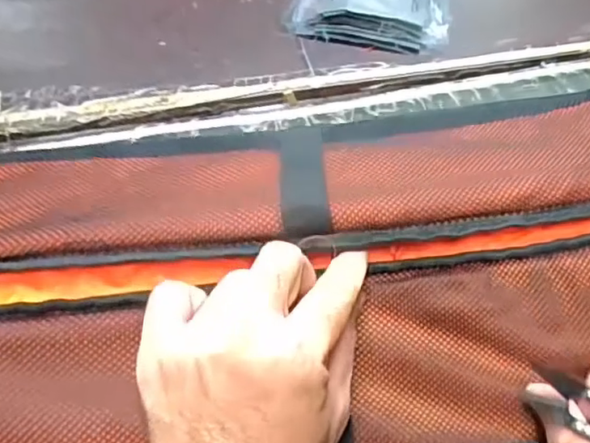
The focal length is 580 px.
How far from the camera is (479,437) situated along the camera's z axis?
0.31m

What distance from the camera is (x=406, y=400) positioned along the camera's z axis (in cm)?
31.8

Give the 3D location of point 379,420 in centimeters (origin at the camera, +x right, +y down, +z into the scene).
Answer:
(4.7, 10.9, 31.5)

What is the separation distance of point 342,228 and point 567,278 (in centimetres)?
13.3

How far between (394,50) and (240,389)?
789mm

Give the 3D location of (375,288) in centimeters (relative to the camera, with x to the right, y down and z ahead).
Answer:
(4.7, 3.8, 32.2)

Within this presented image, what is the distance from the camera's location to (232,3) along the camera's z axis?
1020 mm

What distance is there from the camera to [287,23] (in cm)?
97.5

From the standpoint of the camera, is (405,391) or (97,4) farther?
(97,4)

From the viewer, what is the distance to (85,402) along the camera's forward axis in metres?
0.32

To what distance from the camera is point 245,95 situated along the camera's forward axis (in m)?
0.86

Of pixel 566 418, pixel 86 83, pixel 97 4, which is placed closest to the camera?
pixel 566 418

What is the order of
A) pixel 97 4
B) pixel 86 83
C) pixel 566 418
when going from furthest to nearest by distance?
pixel 97 4
pixel 86 83
pixel 566 418

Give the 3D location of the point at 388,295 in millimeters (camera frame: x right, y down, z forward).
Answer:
(54, 42, 322)

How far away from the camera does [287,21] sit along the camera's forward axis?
3.210ft

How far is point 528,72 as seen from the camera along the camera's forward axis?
2.942 feet

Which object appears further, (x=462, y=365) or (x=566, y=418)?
(x=462, y=365)

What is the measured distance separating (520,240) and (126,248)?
21.5 cm

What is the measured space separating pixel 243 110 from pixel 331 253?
23.03 inches

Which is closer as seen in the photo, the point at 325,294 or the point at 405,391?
the point at 325,294

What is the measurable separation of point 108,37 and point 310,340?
824mm

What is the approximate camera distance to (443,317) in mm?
322

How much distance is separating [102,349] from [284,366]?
132 millimetres
